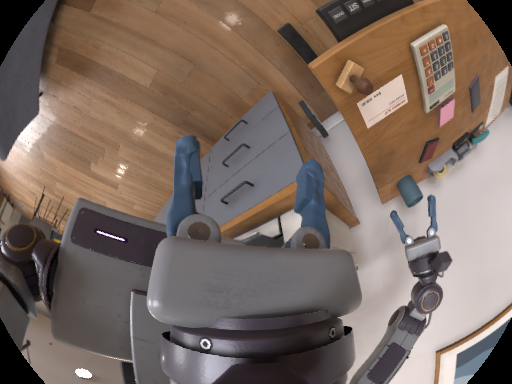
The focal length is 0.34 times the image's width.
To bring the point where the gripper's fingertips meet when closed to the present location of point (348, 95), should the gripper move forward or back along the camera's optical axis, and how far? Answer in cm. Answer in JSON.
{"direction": "forward", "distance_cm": 12.2}

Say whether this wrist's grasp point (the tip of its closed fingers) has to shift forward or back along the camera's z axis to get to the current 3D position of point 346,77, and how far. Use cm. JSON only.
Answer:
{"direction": "forward", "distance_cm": 7.8}

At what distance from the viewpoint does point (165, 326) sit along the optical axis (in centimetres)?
11.8

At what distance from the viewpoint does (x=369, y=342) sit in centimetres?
41.6

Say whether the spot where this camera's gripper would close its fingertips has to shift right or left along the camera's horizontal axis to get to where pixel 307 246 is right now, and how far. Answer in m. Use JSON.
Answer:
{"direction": "right", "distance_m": 0.026}

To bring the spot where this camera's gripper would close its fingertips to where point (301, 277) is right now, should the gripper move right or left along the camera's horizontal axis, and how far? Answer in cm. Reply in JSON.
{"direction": "right", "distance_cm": 1.7}

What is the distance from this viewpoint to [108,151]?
3.452 feet

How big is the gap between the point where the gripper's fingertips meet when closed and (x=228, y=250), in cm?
8.4

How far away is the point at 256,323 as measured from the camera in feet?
0.106

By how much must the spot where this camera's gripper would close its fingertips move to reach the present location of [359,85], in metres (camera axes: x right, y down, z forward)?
(0.146, -0.123, 0.055)

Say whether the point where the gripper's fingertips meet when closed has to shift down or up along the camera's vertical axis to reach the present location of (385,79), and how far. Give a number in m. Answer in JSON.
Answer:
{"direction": "up", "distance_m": 0.184}

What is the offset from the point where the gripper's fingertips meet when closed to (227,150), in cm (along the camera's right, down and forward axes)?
(-14.1, -18.5, 71.9)

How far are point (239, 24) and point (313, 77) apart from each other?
52.4cm

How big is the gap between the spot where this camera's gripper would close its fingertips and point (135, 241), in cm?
19.1

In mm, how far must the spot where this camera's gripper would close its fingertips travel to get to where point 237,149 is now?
585

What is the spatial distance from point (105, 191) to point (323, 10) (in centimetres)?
227.0

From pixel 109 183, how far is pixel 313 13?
2.201 metres

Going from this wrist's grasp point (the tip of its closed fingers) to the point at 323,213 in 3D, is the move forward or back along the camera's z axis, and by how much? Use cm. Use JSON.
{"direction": "back", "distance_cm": 2.8}

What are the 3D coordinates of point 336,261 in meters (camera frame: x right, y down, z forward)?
(0.029, 0.025, 0.053)

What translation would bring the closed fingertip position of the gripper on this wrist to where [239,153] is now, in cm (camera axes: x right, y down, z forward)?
(-6.9, -14.3, 61.1)
